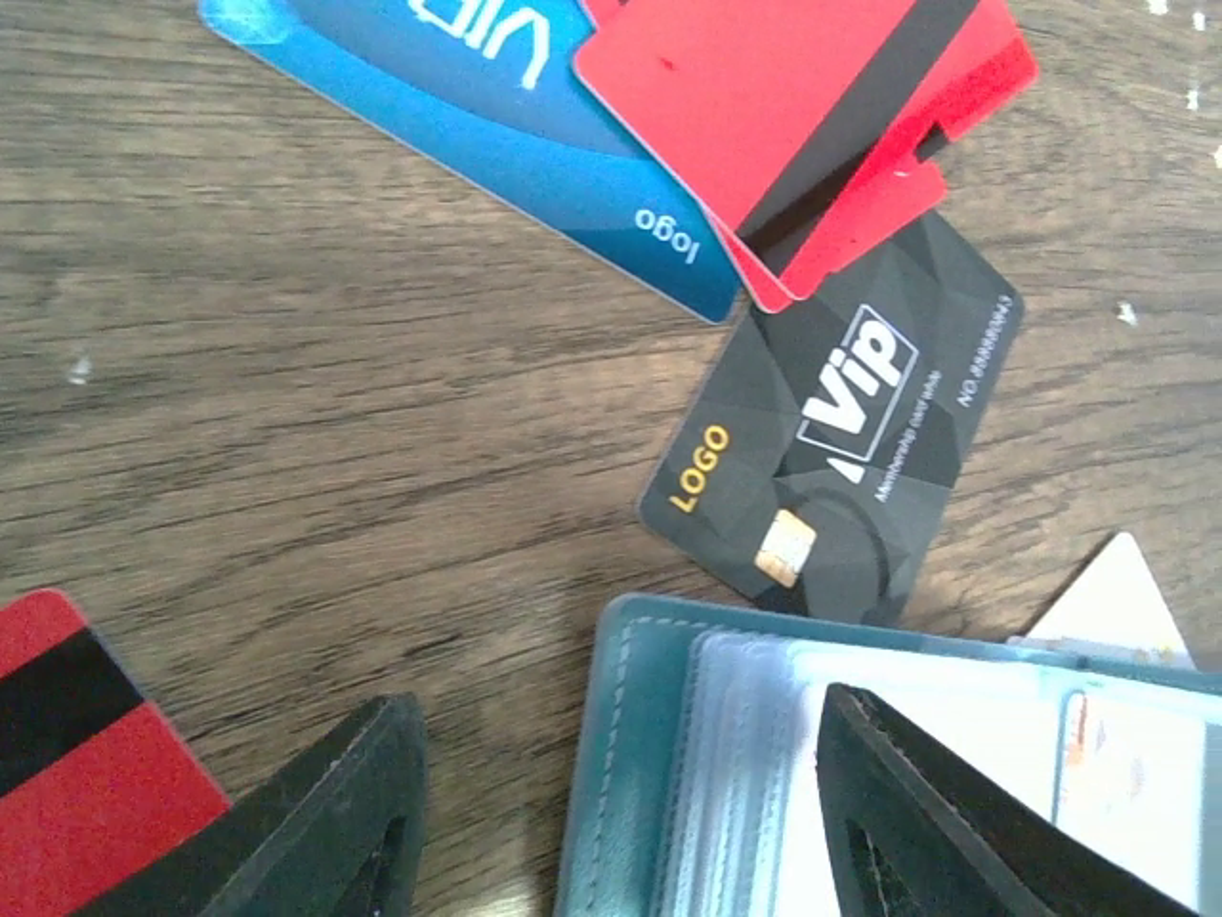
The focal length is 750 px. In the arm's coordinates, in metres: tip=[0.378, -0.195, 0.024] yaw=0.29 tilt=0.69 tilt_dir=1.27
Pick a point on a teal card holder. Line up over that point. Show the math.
Teal card holder: at (625, 774)
Going straight down, the gripper lands at: (583, 717)
Gap right in the image ≈ 0.007 m
Gap up in the image ≈ -0.009 m
Image right, in the arm's axes = (cos(yaw), sin(yaw)) = (cos(0.29), sin(0.29)) = (0.958, 0.286)
Image up, in the arm's axes = (-sin(yaw), cos(yaw)) = (-0.286, 0.958)
Move = gap right × image right + gap up × image up = 0.007 × (0.958, 0.286) + (-0.009) × (-0.286, 0.958) = (0.009, -0.007) m
Goal = tip + move = (0.378, -0.195) + (0.009, -0.007) = (0.387, -0.202) m
Distance to move = √(0.009² + (-0.007)²) = 0.011 m
Lined up already (within 0.02 m)? 0.011 < 0.02, so yes
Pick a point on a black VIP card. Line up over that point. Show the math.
Black VIP card: at (808, 472)
Going straight down, the gripper lands at: (583, 717)
Gap right in the image ≈ 0.041 m
Gap up in the image ≈ 0.037 m
Image right, in the arm's axes = (cos(yaw), sin(yaw)) = (cos(0.29), sin(0.29)) = (0.958, 0.286)
Image up, in the arm's axes = (-sin(yaw), cos(yaw)) = (-0.286, 0.958)
Move = gap right × image right + gap up × image up = 0.041 × (0.958, 0.286) + 0.037 × (-0.286, 0.958) = (0.029, 0.047) m
Goal = tip + move = (0.378, -0.195) + (0.029, 0.047) = (0.407, -0.148) m
Distance to move = √(0.029² + 0.047²) = 0.055 m
Lined up already (within 0.02 m)? 0.055 ≥ 0.02, so no
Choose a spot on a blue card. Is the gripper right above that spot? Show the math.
Blue card: at (468, 81)
Going straight down, the gripper lands at: (583, 717)
Gap right in the image ≈ -0.017 m
Gap up in the image ≈ 0.093 m
Image right, in the arm's axes = (cos(yaw), sin(yaw)) = (cos(0.29), sin(0.29)) = (0.958, 0.286)
Image up, in the arm's axes = (-sin(yaw), cos(yaw)) = (-0.286, 0.958)
Move = gap right × image right + gap up × image up = -0.017 × (0.958, 0.286) + 0.093 × (-0.286, 0.958) = (-0.043, 0.084) m
Goal = tip + move = (0.378, -0.195) + (-0.043, 0.084) = (0.335, -0.111) m
Distance to move = √((-0.043)² + 0.084²) = 0.094 m
Lined up (within 0.02 m)? 0.094 ≥ 0.02, so no
